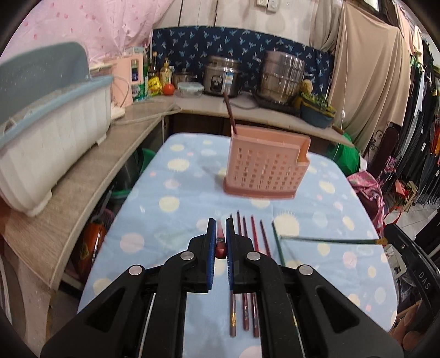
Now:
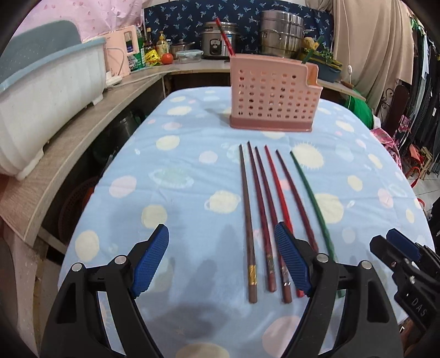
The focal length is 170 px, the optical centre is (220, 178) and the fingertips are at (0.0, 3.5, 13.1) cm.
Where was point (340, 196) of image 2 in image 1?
[308, 261]
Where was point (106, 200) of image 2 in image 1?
[118, 254]
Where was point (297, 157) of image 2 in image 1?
[277, 227]
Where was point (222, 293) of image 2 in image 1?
[211, 330]
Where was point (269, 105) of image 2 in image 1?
[260, 178]
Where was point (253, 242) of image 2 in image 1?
[235, 297]
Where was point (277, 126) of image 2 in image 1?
[265, 194]
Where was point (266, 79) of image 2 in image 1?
[261, 158]
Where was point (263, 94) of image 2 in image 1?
[256, 170]
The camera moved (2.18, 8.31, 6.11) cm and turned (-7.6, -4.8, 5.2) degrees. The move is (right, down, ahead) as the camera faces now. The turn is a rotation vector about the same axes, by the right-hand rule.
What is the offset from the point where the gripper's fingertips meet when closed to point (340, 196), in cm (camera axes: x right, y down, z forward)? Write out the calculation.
In image 1: (308, 261)
Lens distortion: too large to triangulate
Depth by eye ≈ 21.2 cm
Right of the camera ≈ 18.5 cm
Down from the camera ≈ 2.7 cm
From the fingertips = (right, down, depth) − fingertips = (18.5, 2.7, 21.2) − (0.0, 3.5, 13.1) = (18.5, -0.8, 8.1) cm
Between the fingers? no
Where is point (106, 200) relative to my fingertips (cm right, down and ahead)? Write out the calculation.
In image 1: (118, 254)
Lens distortion: large, but it mostly cancels out here
With the camera's turn undone = (118, 254) rotated by (7.6, 4.8, -5.2) degrees = (146, 233)
Disparity in x = 146 − 106 = 40 px
Pixels from centre = 146 − 220 = -74 px
Depth = (focal length × move right − pixels from centre × move ahead) / disparity = (170 × 2.18 − (-74) × 6.11) / 40 = (370.6 − (-452.14)) / 40 = 822.74 / 40 = 20.6 cm
Right of the camera ≈ -16.8 cm
Down from the camera ≈ 3.3 cm
From the fingertips = (right, down, depth) − fingertips = (-16.8, 3.3, 20.6) − (0.0, 3.5, 13.1) = (-16.8, -0.2, 7.5) cm
Between the fingers? no
